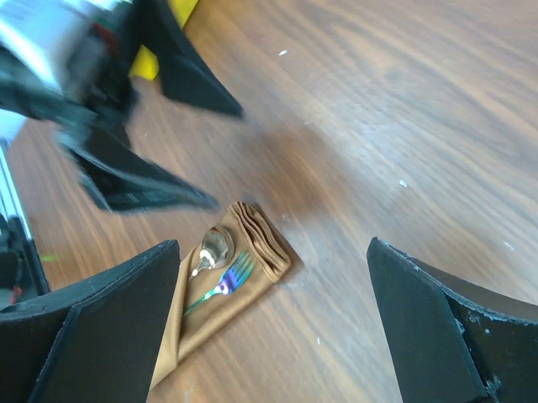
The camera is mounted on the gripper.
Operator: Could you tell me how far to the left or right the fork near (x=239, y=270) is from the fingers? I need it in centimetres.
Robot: 3.4 centimeters left
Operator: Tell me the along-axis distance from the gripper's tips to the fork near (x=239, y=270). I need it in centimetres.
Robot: about 8.1 centimeters
